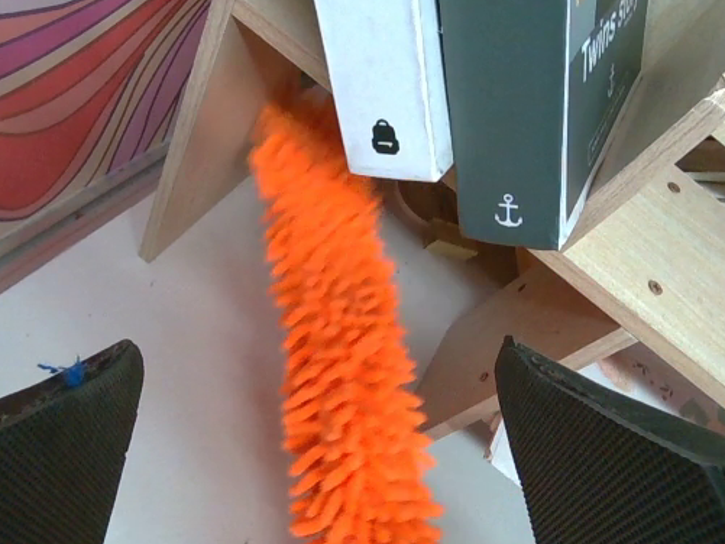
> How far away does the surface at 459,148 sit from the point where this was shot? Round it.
0.21 m
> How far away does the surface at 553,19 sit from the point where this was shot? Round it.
0.17 m
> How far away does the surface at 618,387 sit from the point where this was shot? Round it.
0.41 m
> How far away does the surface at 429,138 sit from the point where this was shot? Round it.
0.20 m
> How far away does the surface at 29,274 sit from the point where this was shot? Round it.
0.40 m
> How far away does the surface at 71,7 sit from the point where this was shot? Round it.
0.34 m
